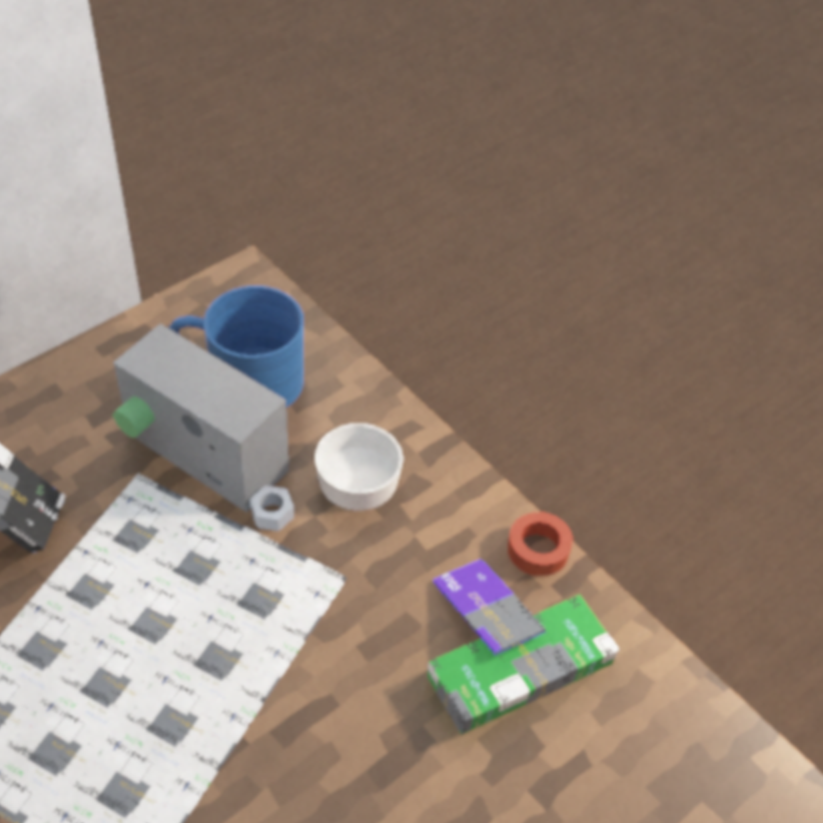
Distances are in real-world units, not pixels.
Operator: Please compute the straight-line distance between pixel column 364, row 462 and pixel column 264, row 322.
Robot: 168 mm
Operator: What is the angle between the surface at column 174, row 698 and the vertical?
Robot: 90°
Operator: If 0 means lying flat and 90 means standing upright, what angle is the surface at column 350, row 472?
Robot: 0°
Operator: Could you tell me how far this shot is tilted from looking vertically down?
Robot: 40°
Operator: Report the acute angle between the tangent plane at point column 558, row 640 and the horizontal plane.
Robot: 0°
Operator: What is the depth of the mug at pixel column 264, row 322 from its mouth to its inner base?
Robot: 77 mm
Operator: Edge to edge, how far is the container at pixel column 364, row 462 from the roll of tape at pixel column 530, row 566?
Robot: 104 mm
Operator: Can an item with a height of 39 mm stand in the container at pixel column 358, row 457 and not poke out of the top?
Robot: no
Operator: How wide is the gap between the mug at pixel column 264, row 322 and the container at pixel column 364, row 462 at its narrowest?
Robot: 65 mm
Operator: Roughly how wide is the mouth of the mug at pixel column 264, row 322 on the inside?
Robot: 82 mm
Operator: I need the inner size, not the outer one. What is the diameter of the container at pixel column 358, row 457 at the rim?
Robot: 70 mm
